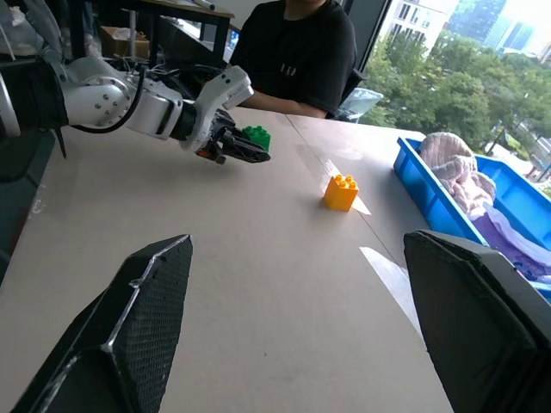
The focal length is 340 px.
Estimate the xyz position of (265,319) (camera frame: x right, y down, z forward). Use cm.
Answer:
(-0.4, 10.0, 30.0)

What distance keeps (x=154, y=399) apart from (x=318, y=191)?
443 mm

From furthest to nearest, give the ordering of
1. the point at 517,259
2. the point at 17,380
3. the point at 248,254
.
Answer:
1. the point at 517,259
2. the point at 248,254
3. the point at 17,380

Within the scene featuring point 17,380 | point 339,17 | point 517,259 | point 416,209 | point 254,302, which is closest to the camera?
point 17,380

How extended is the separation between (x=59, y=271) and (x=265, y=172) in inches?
11.72

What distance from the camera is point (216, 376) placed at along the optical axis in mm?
250

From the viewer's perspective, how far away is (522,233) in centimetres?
58.2

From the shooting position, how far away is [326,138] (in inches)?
26.65

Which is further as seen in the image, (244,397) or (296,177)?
(296,177)

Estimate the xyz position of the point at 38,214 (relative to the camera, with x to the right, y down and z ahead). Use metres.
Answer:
(-0.230, 0.008, 0.334)

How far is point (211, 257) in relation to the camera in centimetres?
34.4

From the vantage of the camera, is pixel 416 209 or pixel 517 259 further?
pixel 416 209

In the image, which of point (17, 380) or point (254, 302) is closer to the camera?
point (17, 380)

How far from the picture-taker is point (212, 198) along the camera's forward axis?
423mm

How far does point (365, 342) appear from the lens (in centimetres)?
30.4

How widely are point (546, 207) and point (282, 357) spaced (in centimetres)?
54.3

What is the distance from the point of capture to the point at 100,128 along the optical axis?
1.205 feet

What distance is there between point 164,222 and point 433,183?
1.253 feet

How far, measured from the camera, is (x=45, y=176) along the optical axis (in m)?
0.380

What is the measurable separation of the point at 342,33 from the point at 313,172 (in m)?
0.539

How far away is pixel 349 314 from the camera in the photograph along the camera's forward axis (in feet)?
1.071

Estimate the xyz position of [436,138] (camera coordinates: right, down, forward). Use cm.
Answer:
(29.6, -12.3, 59.9)

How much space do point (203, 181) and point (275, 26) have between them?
0.700 meters
